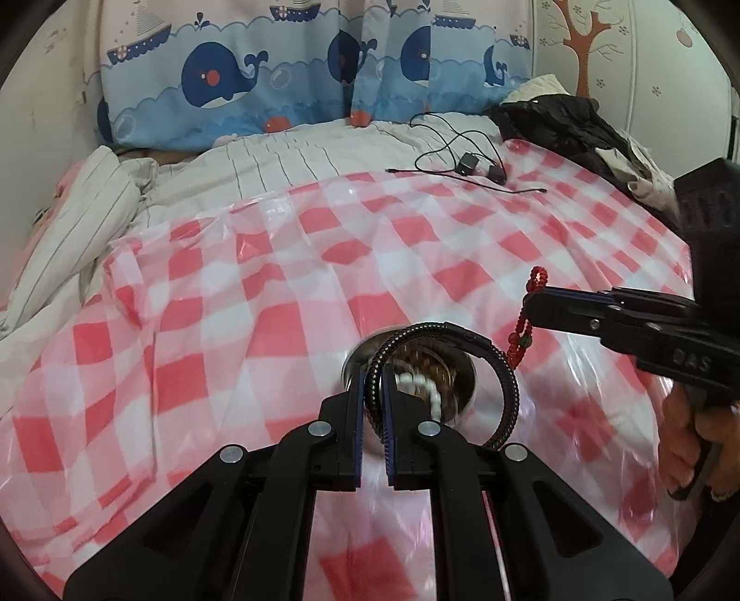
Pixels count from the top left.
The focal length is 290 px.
Query: Tell me the distance between the camera and pixel (277, 305). I need it in centimeters.
Result: 25.3 cm.
Query: What depth does the camera see the striped cover @ (287, 167) at (centimeters)?
Result: 58.4 cm.
Query: In this picture, how far from the camera is the red-and-white checked plastic sheet @ (277, 323) (centimeters)?
Result: 23.7 cm.
Query: What's nearer the camera in this picture, the round metal tin @ (462, 388) or pixel (566, 254)?
Result: The round metal tin @ (462, 388).
